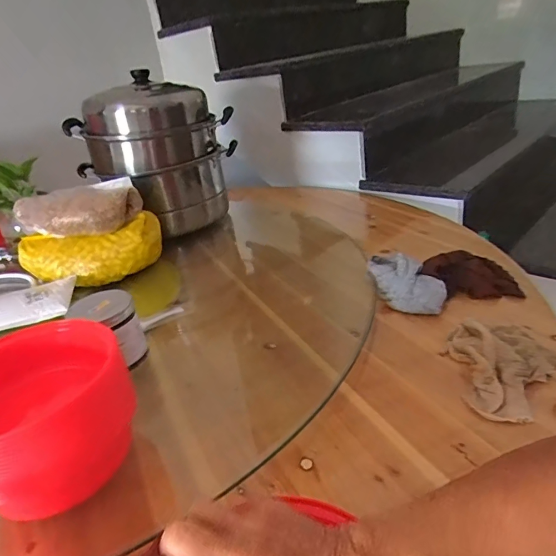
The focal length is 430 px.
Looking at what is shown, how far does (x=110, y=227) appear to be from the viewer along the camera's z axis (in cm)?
80.1

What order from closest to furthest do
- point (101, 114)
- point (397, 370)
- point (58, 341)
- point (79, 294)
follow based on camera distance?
point (58, 341) → point (397, 370) → point (79, 294) → point (101, 114)

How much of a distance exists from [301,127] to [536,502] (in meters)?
1.101

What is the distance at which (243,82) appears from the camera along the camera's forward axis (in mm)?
1258

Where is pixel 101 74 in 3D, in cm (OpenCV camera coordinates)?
(-64.6, -74.6, 157.8)

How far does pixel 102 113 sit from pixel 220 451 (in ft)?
2.468

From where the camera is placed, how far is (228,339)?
2.134 ft

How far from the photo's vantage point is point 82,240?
79.3 cm

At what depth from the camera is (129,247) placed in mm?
801

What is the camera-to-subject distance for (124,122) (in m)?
0.906

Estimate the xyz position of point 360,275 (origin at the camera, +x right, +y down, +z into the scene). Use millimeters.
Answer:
(143, -4, 750)

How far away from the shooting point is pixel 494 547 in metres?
0.262

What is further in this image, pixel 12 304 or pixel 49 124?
pixel 49 124

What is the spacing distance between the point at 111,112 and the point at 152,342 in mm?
525

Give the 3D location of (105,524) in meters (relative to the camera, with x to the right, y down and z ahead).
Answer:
(-0.166, 0.237, 0.414)

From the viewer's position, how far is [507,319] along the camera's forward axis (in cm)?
59.7

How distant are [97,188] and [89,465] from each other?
22.06 inches

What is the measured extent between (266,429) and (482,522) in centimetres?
26.7

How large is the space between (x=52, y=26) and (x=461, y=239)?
153.4 centimetres

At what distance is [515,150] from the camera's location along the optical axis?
1641 millimetres

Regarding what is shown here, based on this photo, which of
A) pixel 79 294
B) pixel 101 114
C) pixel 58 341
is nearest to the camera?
pixel 58 341

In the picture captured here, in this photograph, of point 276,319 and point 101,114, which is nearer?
point 276,319

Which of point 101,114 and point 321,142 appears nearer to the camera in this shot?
point 101,114
